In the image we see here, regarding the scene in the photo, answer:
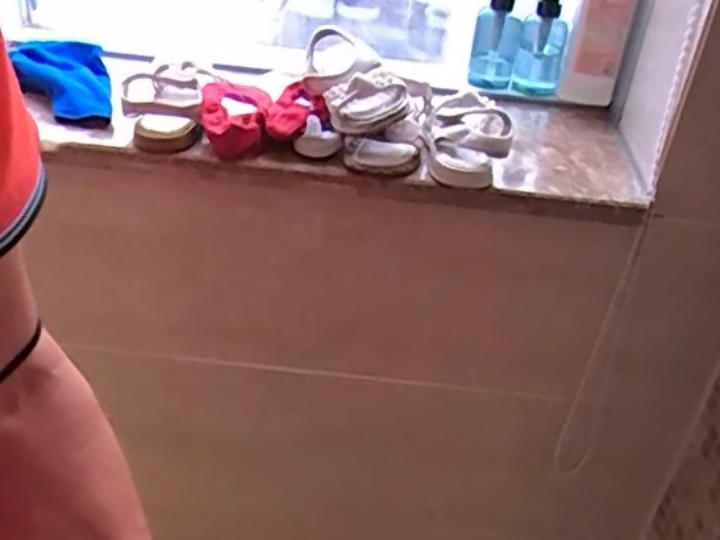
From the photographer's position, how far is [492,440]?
3.457 feet

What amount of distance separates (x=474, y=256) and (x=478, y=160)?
0.126 metres

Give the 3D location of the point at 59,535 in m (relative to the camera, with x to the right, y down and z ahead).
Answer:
(-0.143, 0.126, 0.369)

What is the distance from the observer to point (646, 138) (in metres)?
0.843

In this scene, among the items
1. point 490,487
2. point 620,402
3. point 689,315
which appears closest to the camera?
point 689,315

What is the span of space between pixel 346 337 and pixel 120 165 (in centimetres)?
34.5

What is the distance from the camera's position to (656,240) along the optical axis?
0.841 metres

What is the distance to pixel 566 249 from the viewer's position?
81.4 cm

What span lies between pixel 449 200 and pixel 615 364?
32.2 centimetres

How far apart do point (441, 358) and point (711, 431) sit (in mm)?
340

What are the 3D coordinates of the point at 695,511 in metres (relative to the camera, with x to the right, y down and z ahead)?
(0.427, 0.307, 0.970)

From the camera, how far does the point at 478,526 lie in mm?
1114

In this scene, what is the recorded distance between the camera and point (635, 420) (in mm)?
981

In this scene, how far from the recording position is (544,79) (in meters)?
0.913

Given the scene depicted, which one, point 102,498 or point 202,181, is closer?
point 102,498

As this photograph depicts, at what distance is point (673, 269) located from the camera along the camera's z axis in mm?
844

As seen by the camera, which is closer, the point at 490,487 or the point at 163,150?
the point at 163,150

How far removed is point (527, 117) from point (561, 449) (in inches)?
17.92

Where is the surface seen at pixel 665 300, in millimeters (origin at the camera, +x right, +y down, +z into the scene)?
(348, 35, 862)

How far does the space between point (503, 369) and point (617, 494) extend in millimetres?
265

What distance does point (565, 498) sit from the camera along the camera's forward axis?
108.6cm

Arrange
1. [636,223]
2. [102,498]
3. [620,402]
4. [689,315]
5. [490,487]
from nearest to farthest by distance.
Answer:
[102,498]
[636,223]
[689,315]
[620,402]
[490,487]

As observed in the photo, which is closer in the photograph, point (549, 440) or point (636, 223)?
point (636, 223)
